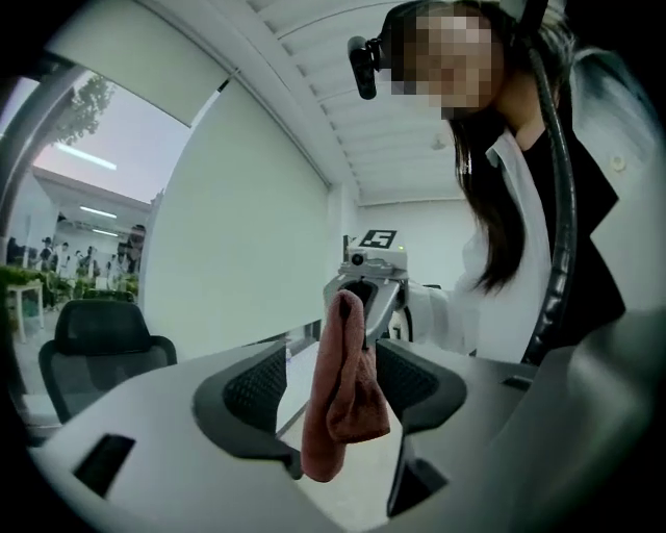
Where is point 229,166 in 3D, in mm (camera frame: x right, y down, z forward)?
(-631, -608, 758)

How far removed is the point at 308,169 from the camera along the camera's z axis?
164.5 centimetres

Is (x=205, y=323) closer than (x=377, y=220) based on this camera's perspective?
Yes

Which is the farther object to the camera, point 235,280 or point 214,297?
point 235,280

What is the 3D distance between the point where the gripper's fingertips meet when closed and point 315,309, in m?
1.661

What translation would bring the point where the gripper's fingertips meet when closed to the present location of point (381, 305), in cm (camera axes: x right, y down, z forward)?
(4.3, -1.2, 4.9)

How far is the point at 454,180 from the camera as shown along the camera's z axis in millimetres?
2252

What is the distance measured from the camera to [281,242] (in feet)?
4.015

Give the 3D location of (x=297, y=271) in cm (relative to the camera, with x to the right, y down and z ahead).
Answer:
(-33.1, 4.8, 140.8)

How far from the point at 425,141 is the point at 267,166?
200.4cm

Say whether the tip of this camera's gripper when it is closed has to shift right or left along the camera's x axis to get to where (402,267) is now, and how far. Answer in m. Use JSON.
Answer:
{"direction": "right", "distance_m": 0.089}

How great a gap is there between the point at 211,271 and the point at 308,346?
1.388m

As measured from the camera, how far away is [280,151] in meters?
1.189

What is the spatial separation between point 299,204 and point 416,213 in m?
2.393

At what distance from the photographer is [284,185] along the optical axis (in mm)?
1263

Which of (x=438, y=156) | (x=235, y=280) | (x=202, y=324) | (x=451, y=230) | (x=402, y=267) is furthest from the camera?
(x=451, y=230)

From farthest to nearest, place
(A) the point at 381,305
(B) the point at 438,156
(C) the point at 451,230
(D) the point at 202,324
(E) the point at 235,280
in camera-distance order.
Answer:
1. (C) the point at 451,230
2. (B) the point at 438,156
3. (E) the point at 235,280
4. (D) the point at 202,324
5. (A) the point at 381,305

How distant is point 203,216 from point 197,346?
64.9 cm

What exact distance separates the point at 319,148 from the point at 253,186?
3.558 feet

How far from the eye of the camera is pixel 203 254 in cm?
65.4

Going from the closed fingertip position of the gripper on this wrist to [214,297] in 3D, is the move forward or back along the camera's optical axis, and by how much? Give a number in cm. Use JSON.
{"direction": "forward", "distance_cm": 59.1}

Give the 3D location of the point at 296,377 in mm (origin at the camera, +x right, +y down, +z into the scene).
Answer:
(-295, 881, 1073)

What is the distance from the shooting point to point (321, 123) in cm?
134.2

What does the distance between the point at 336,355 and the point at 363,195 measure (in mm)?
3368

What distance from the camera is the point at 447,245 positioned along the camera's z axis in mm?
2544

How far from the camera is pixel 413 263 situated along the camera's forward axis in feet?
8.867

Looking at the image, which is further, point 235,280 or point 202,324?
point 235,280
